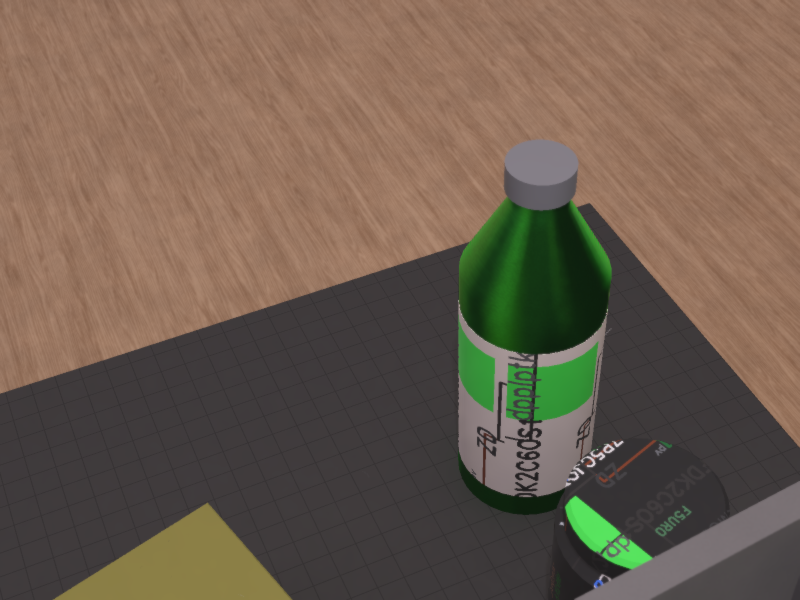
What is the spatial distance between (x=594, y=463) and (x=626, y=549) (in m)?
0.043

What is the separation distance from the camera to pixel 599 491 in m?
0.511

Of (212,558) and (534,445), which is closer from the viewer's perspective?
(212,558)

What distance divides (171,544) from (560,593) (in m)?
0.168

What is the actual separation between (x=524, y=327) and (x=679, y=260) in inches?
63.19

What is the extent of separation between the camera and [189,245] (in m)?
2.154

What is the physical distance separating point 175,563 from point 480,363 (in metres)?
0.159

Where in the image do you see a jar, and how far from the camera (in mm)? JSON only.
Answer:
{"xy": [629, 511], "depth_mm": 504}

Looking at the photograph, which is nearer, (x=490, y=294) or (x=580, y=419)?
(x=490, y=294)

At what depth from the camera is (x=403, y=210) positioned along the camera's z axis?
2201mm

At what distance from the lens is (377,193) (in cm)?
223.6

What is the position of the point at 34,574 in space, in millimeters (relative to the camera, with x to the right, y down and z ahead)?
(-177, 133, 618)

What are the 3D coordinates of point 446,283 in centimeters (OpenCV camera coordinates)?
(2.8, -1.0, 75.3)

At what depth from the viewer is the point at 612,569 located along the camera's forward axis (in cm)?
49.3

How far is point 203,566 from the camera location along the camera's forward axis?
21.41 inches

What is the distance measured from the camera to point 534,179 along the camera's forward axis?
0.511 metres

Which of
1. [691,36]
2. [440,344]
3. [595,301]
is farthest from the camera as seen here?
[691,36]

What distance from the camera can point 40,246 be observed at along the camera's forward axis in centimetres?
216.4
